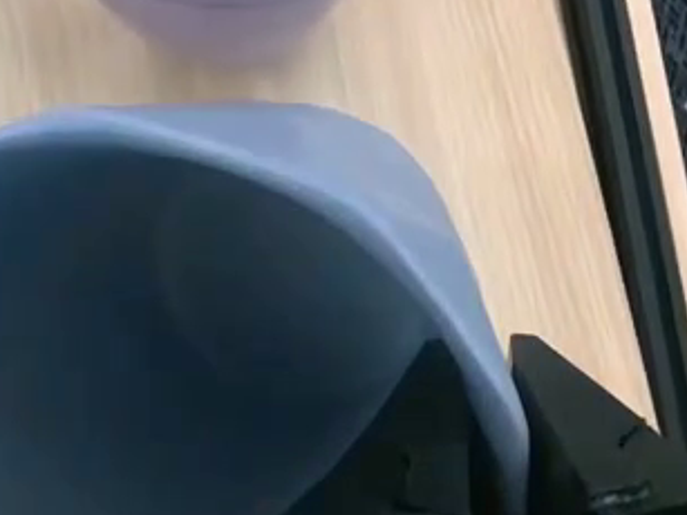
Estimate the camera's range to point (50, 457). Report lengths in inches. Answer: Looks like 5.6 in.
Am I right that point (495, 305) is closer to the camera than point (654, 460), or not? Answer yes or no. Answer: No.
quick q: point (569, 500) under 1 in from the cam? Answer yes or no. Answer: No.
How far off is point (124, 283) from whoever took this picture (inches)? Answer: Its depth is about 6.4 in.
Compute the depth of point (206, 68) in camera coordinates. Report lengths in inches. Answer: Around 9.6 in.
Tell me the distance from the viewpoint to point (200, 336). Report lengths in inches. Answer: The camera is 6.9 in from point (200, 336).
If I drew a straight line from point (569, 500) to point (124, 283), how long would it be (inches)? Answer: About 4.7 in apart.
